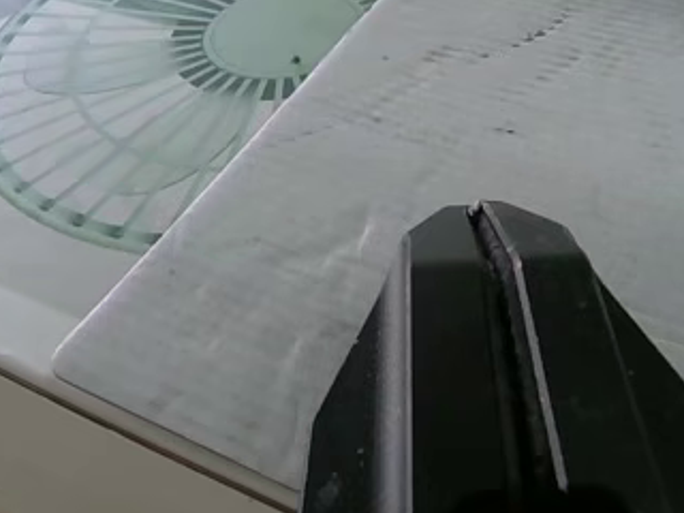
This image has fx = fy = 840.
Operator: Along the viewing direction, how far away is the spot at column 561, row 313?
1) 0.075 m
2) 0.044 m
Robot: 1
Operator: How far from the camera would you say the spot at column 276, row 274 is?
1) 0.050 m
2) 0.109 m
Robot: 2
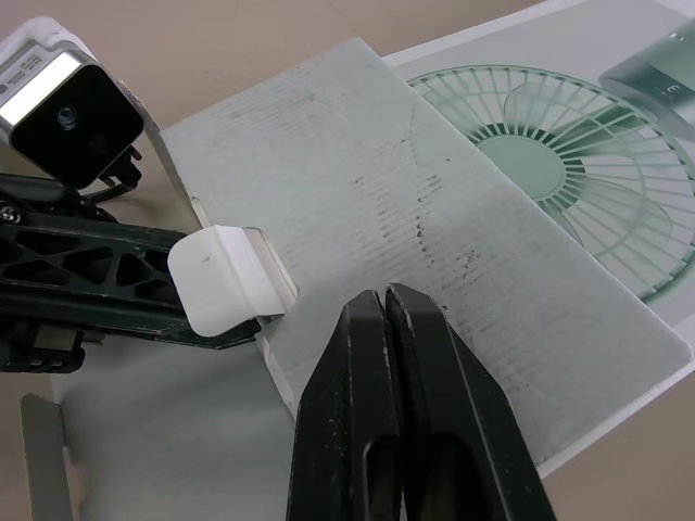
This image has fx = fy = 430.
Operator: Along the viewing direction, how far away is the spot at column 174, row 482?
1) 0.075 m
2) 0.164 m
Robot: 2
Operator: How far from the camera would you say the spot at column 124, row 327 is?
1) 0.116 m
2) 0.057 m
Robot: 1
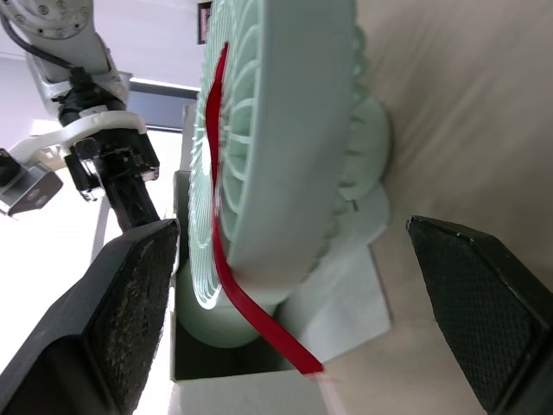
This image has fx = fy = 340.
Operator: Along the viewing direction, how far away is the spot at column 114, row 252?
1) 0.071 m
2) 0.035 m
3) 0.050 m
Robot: 1
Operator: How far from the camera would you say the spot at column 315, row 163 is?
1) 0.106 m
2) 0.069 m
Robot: 2
